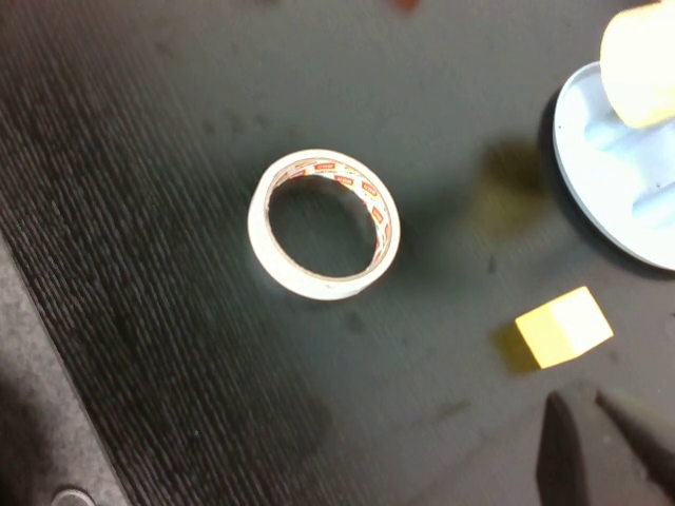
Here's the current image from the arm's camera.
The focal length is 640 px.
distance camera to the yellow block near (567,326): 37 cm
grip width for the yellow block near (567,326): 5 cm
